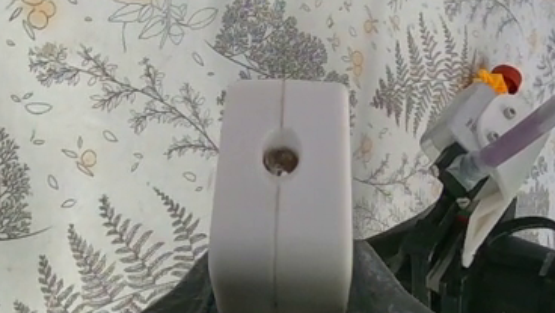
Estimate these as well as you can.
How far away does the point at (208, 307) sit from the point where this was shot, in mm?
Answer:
101 millimeters
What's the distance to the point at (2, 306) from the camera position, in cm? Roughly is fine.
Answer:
27 centimeters
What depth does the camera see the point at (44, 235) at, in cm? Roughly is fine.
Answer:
28 centimeters
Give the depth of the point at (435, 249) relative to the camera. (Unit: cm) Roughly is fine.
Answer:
32 centimeters
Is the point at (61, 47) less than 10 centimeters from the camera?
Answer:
no
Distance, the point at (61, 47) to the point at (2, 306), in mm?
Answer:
109 millimeters
